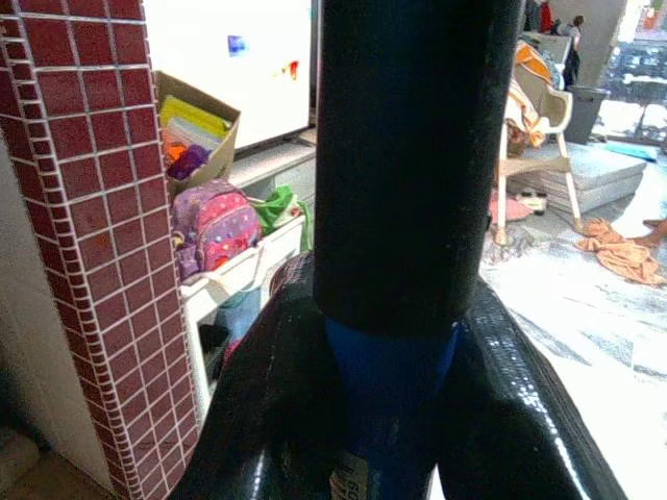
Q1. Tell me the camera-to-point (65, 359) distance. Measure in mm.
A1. 677 millimetres

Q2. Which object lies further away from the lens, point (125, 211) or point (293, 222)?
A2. point (293, 222)

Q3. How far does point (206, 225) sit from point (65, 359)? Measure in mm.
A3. 337 millimetres

